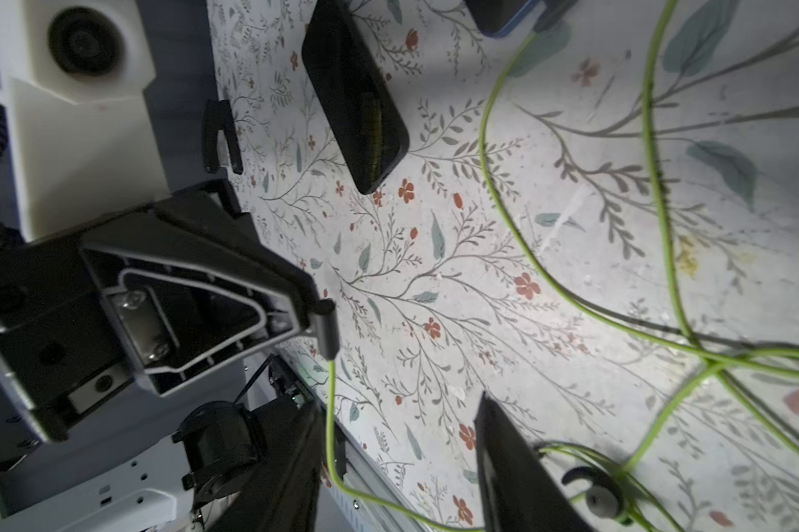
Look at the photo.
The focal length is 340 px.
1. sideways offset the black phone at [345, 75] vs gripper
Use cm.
Around 5 cm to the left.
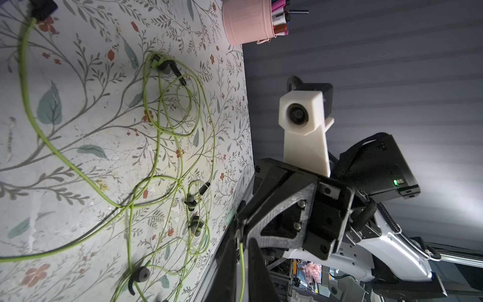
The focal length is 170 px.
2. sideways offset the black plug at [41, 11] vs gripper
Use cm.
Around 15 cm to the left.
